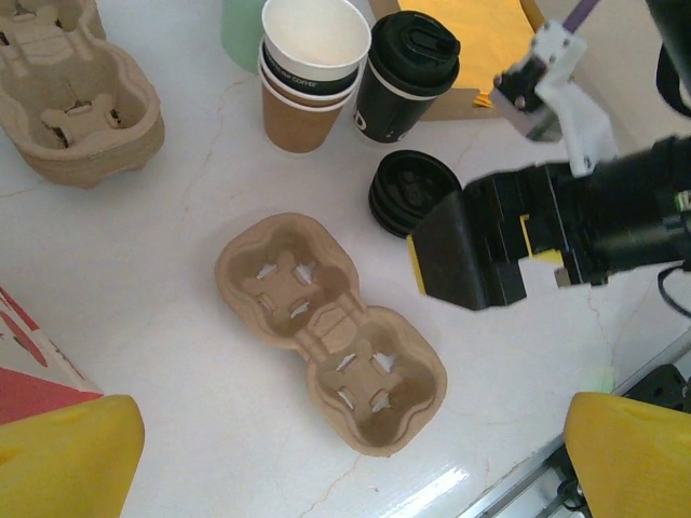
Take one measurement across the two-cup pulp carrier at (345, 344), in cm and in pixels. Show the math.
Real size ~ 21.3 cm
Opposite edges: (247, 229), (420, 431)
Apparent size = sqrt((420 - 247)**2 + (431 - 229)**2) = 266 px
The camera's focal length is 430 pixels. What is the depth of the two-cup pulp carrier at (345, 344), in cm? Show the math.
Distance = focal length * real size / apparent size = 430 * 21.3 / 266 = 34.4 cm
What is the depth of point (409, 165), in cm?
43.3
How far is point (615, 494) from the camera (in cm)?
7.8
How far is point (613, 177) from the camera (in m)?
0.19
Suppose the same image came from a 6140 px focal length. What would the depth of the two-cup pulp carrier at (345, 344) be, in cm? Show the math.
Distance = focal length * real size / apparent size = 6140 * 21.3 / 266 = 491.7 cm
